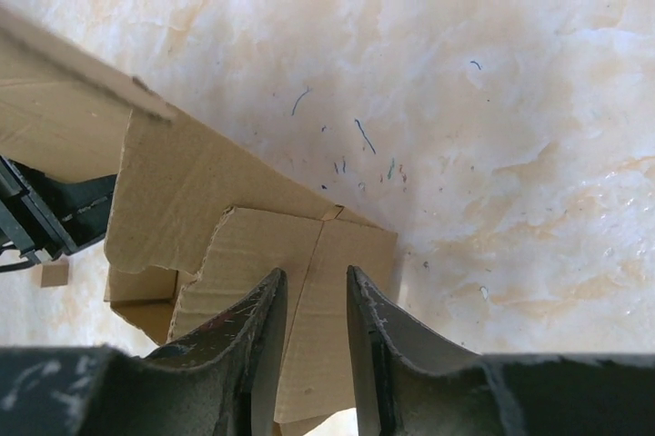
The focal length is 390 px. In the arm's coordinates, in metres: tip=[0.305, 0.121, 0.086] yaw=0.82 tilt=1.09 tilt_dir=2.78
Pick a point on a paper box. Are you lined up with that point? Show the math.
Paper box: pixel (214, 222)
Where the gripper would land if it went straight down: (392, 270)
Offset right in the picture ≈ -0.017 m
Offset up in the picture ≈ 0.018 m
Picture right, in the arm's axes = (cos(yaw), sin(yaw)) = (cos(0.82), sin(0.82)) = (0.682, 0.731)
Picture up, in the arm's axes = (-sin(yaw), cos(yaw)) = (-0.731, 0.682)
Move = offset right × picture right + offset up × picture up = -0.017 × (0.682, 0.731) + 0.018 × (-0.731, 0.682) = (-0.025, 0.000) m
Goal = tip + move = (0.305, 0.121) + (-0.025, 0.000) = (0.280, 0.121) m
Length of the move = √((-0.025)² + 0.000²) = 0.025 m
Lined up (within 0.02 m)? 0.025 ≥ 0.02, so no
